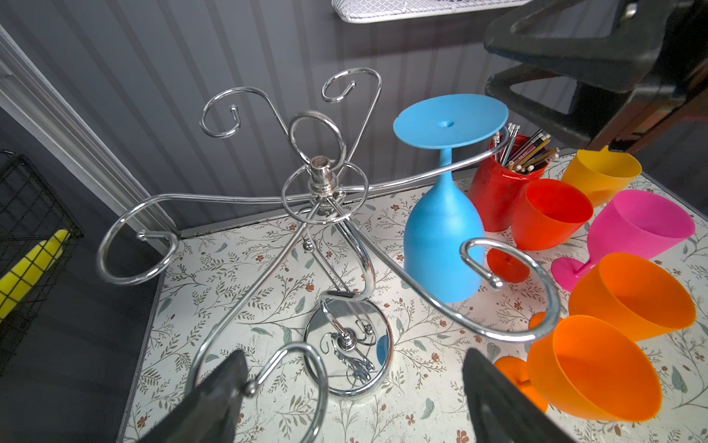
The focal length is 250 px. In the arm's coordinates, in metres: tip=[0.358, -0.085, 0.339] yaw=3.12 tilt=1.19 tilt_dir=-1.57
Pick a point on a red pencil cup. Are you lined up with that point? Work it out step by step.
Red pencil cup: at (497, 186)
Spot straight below the gripper: (366, 430)
Offset right in the picture: about 0.251 m
Offset up in the picture: about 0.309 m
Picture right, in the arm's axes = (cos(yaw), sin(yaw)) = (cos(3.12), sin(3.12)) = (-1.000, 0.022)
Picture up, in the arm's axes = (-sin(yaw), cos(yaw)) = (-0.022, -1.000)
Move = offset right * picture right + offset up * picture up = 0.251 * (-1.000, 0.022) + 0.309 * (-0.022, -1.000) = (-0.258, -0.303) m
Goal = tip + move = (0.358, -0.085) + (-0.258, -0.303) = (0.100, -0.388) m
Length of the move = sqrt((-0.258)^2 + (-0.303)^2) = 0.398 m
Lined up (within 0.02 m)? 0.398 >= 0.02, so no
